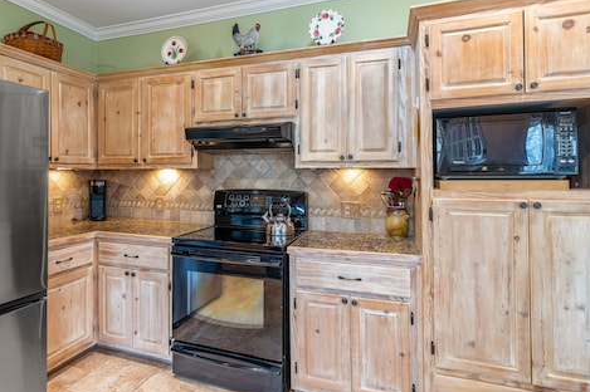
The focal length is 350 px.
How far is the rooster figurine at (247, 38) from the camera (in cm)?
272.5
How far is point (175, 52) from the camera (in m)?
3.03
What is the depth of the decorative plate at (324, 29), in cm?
256.4
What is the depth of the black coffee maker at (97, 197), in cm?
333.8
